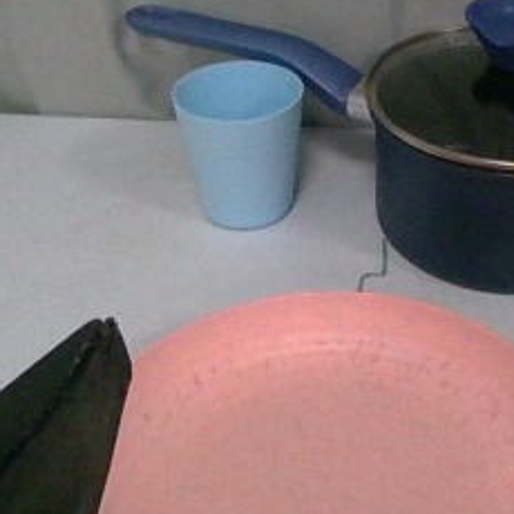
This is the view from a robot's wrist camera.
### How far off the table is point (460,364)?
It's 1.9 cm up.

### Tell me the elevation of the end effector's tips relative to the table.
I'd estimate 26.6 cm.

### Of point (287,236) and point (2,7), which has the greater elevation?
It's point (2,7).

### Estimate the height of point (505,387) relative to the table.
Its height is 2.2 cm.

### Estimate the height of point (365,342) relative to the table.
It's 1.5 cm up.

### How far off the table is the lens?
It's 33.7 cm up.

